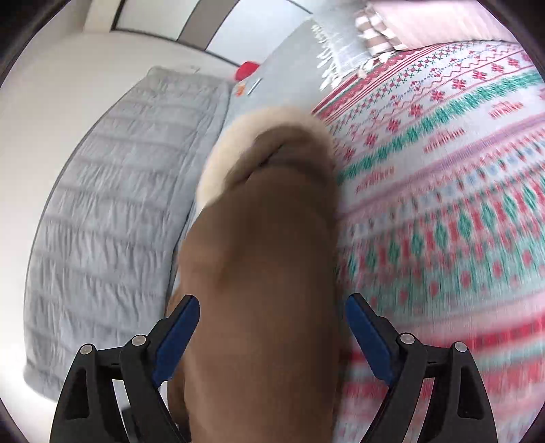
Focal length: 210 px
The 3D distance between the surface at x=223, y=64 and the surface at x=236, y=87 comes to 733 millimeters.
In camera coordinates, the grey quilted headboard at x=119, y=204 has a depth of 556 millimeters.
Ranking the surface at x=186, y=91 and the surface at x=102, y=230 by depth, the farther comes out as the surface at x=186, y=91.
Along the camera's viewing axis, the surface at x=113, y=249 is 509 millimeters out.
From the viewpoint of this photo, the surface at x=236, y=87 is 958 millimeters away.
